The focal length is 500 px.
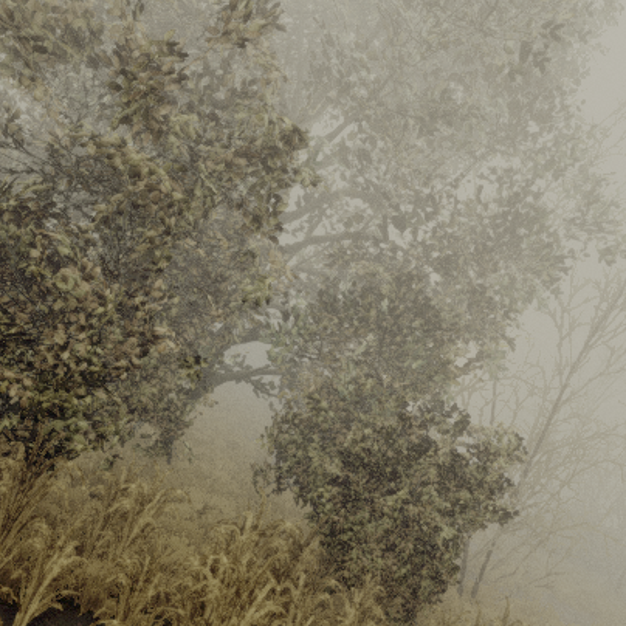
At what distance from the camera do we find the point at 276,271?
971cm

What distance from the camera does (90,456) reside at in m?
10.9

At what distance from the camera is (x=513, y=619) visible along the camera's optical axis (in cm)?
1250

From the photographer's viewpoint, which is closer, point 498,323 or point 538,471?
point 498,323

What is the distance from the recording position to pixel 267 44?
21.5ft

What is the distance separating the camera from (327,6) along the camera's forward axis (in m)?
14.2

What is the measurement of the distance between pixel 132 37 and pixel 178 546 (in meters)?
6.86

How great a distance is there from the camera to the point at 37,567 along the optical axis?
200 inches

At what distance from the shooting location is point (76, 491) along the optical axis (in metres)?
7.81

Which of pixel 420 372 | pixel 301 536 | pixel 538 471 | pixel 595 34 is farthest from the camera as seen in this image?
pixel 595 34

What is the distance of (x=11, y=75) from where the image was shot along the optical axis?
6.46m

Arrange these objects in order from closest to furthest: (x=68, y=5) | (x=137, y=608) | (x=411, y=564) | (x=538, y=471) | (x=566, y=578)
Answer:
(x=137, y=608), (x=68, y=5), (x=411, y=564), (x=538, y=471), (x=566, y=578)

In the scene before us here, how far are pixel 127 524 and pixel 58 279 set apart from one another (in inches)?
134

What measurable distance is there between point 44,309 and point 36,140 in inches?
93.4

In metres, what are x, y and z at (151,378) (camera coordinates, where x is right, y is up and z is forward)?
(-3.24, -1.37, 9.71)

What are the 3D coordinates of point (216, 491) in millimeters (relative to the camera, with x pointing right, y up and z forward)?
(-2434, -4536, 11951)

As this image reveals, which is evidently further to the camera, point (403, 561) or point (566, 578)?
point (566, 578)

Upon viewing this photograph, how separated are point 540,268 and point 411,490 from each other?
5.99 metres

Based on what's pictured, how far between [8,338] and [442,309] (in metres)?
8.33

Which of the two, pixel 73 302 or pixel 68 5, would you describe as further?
pixel 68 5

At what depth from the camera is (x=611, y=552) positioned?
2936 centimetres

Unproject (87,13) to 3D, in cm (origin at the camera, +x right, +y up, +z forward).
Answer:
(-257, 336, 595)

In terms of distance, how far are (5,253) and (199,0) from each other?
822 centimetres
